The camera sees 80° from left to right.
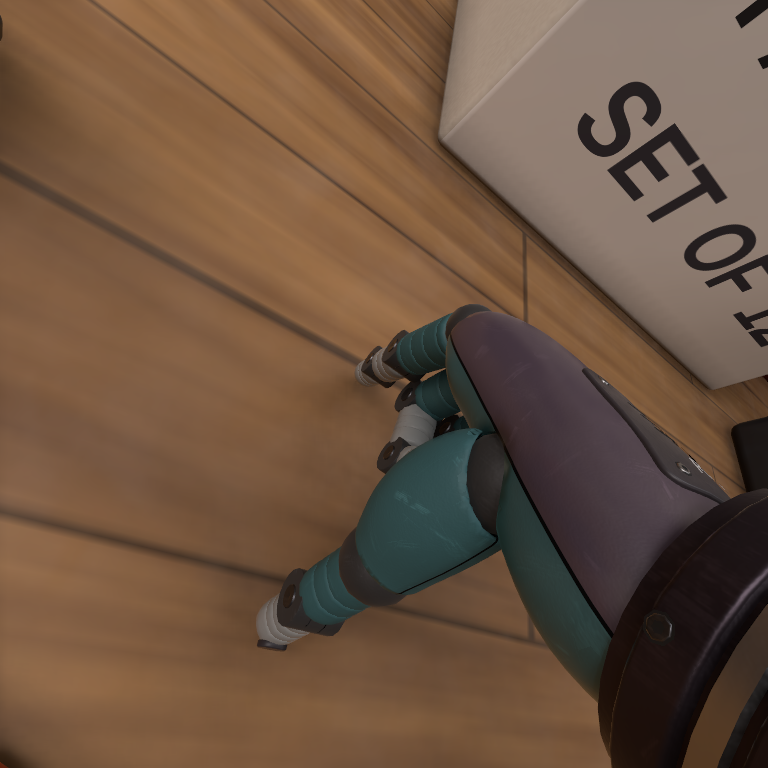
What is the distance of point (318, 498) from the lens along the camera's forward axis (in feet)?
0.663

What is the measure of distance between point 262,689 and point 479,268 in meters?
0.297

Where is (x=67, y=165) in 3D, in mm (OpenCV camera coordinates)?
(-126, -87, 183)

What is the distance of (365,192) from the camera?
0.973 feet

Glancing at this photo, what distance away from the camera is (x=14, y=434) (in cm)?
14.4

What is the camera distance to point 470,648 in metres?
0.226

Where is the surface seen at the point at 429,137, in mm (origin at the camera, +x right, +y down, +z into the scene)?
(37, -200, 373)

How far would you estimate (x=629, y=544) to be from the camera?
0.230 feet

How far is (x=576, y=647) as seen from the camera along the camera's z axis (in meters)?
0.072

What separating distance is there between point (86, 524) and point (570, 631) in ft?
0.480

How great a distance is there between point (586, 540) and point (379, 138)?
1.068ft

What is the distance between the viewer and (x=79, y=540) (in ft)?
0.477

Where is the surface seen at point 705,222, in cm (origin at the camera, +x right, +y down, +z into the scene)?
(27.8, -14.0, 39.8)

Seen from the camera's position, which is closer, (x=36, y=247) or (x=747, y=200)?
(x=36, y=247)

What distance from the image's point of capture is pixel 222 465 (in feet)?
0.594

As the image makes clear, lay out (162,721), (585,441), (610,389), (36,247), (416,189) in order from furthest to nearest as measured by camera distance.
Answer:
(416,189) > (36,247) > (162,721) > (610,389) > (585,441)

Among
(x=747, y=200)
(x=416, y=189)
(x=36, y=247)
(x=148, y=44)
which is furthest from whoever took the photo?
(x=747, y=200)

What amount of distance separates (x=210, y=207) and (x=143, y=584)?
164 mm

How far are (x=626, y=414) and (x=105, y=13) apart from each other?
28.6 centimetres

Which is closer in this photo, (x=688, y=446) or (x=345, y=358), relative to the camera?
(x=345, y=358)

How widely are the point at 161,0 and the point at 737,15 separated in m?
0.334

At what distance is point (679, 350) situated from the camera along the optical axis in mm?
543
